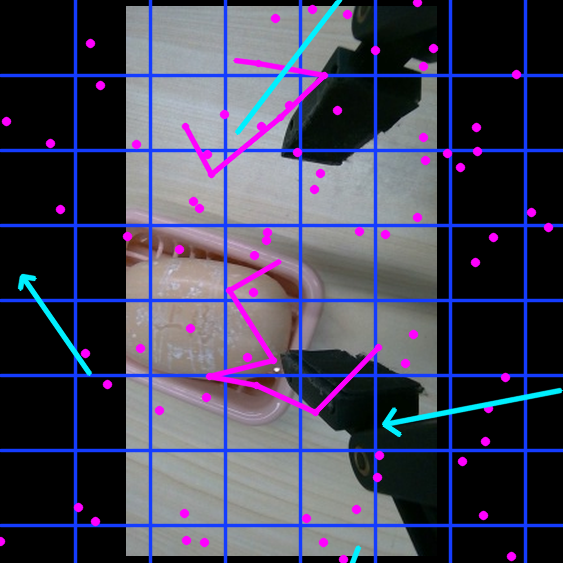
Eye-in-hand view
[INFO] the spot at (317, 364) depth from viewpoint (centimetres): 8.3
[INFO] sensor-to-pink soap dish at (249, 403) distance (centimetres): 14.4
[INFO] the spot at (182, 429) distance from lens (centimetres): 17.5
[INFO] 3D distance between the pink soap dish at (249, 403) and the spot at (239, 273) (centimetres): 6.8
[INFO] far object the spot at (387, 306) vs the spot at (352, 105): spot at (387, 306)
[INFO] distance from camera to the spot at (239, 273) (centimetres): 13.1
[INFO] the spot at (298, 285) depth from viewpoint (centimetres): 13.5
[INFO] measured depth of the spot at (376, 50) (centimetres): 6.6
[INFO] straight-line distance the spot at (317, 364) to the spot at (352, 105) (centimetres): 7.2
